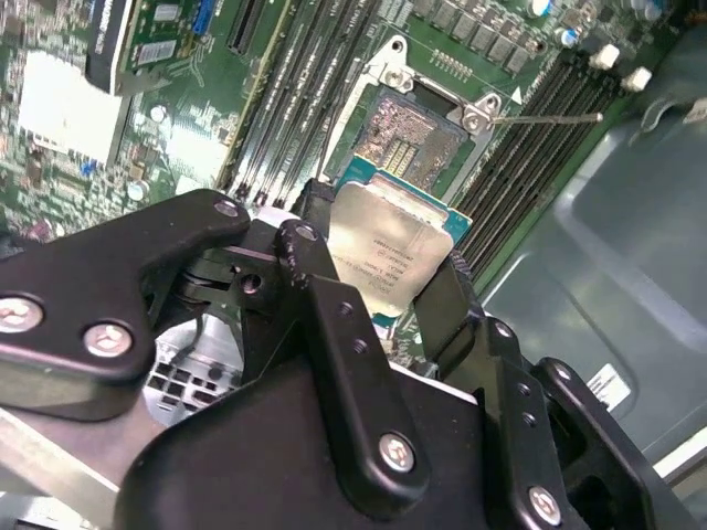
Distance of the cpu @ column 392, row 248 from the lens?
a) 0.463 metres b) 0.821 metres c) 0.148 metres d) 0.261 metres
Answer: c
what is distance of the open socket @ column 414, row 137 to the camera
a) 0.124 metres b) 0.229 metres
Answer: b
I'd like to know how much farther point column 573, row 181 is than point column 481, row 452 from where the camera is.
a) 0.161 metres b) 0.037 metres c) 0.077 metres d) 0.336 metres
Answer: a
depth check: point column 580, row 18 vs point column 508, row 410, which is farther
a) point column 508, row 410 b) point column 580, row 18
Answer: b
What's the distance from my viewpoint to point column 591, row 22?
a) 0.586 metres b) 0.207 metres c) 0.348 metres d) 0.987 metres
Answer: b
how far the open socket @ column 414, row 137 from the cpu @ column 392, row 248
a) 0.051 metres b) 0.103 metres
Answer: b
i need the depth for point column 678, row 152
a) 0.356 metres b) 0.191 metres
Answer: b
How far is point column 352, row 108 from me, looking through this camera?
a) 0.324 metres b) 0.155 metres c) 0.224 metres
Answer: c
